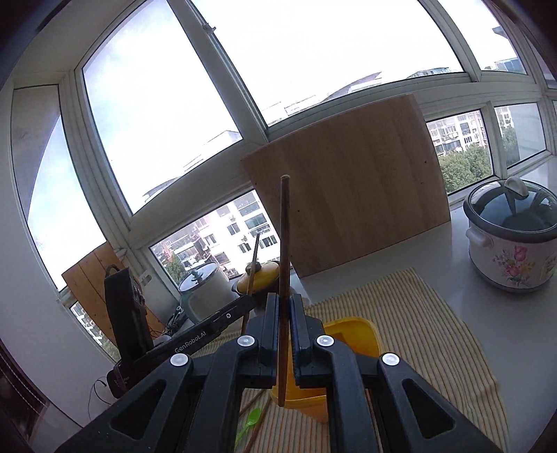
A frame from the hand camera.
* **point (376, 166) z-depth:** 52.1 cm.
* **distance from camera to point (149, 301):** 76.9 cm.
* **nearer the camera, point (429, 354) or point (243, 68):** Point (429, 354).
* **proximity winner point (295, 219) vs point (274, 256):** Point (295, 219).
